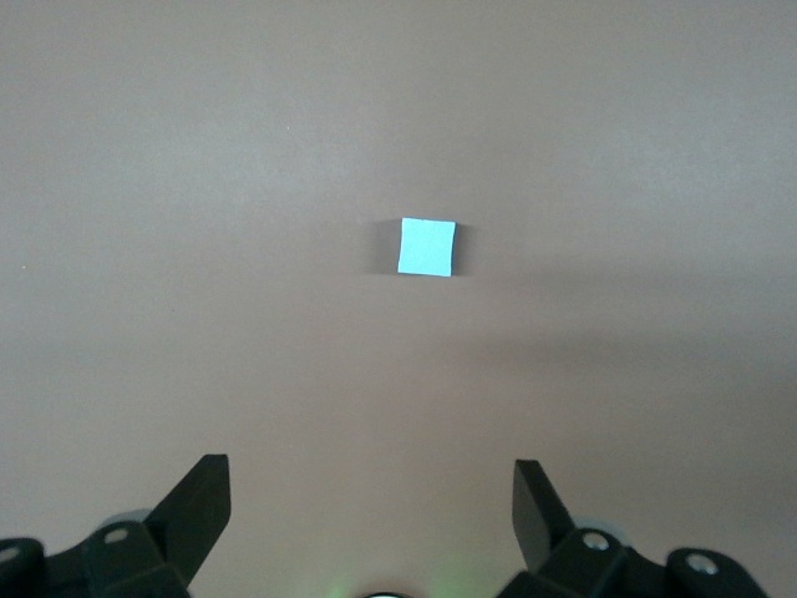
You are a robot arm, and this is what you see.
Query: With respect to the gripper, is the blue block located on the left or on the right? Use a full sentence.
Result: The side of the gripper that the blue block is on is the right.
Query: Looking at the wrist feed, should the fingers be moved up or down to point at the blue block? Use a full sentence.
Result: Judging by the wrist camera, the tool tip reaches alignment with the blue block by moving up.
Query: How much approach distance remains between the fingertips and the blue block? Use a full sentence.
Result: The forward distance from the fingertips along the gripper's axis to the blue block is 15.1 inches.
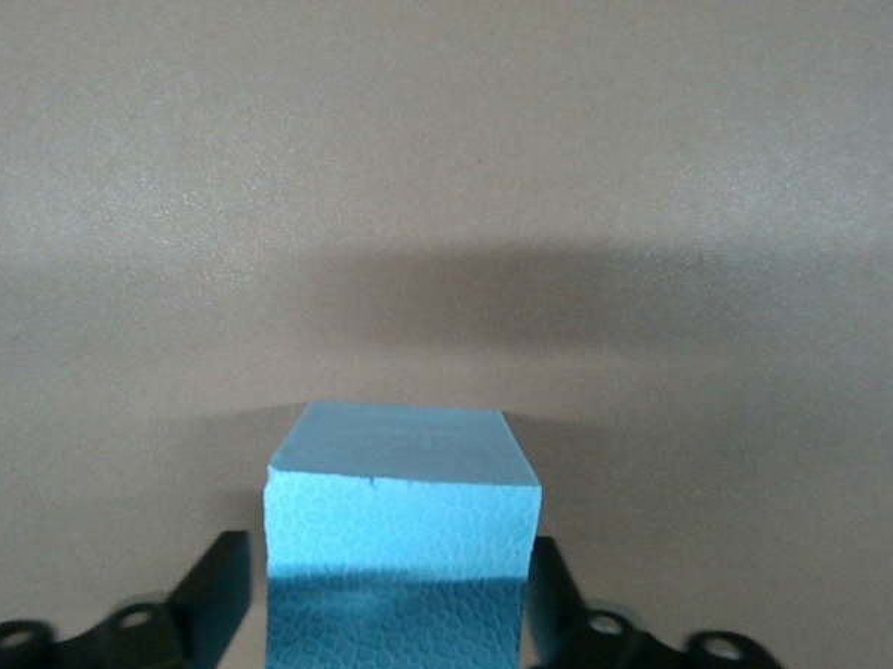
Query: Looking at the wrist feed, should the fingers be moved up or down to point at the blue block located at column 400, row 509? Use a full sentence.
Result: Judging by the wrist camera, the tool tip reaches alignment with the blue block by moving up.
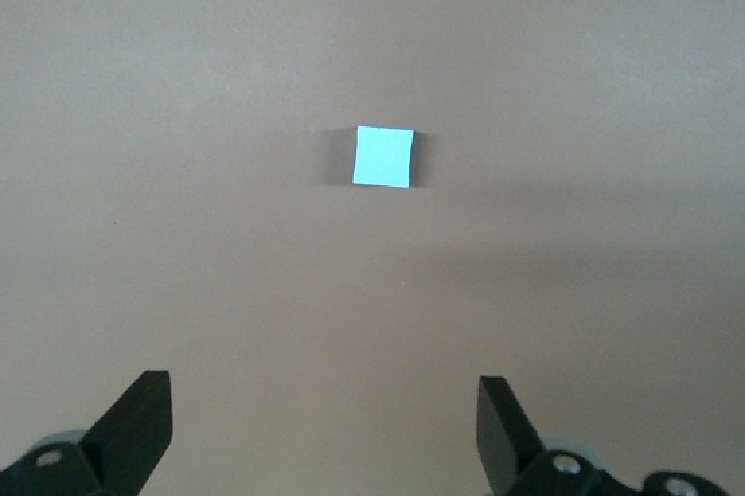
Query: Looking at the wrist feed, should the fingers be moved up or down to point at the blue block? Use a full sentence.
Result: Judging by the wrist camera, the tool tip reaches alignment with the blue block by moving up.
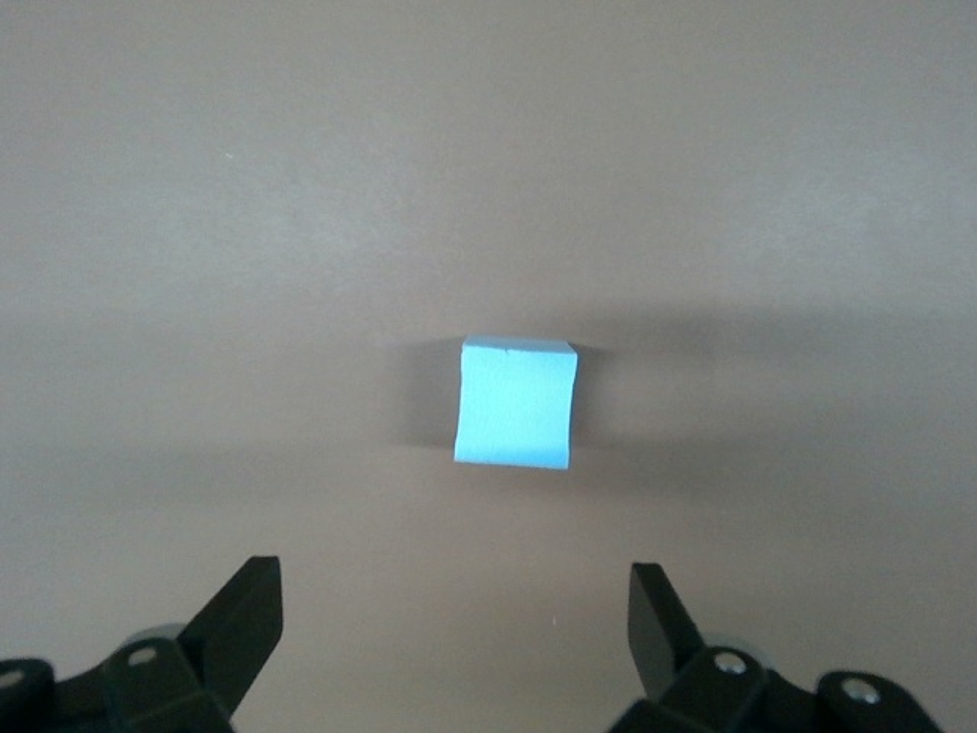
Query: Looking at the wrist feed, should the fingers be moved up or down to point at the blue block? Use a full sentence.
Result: Judging by the wrist camera, the tool tip reaches alignment with the blue block by moving up.
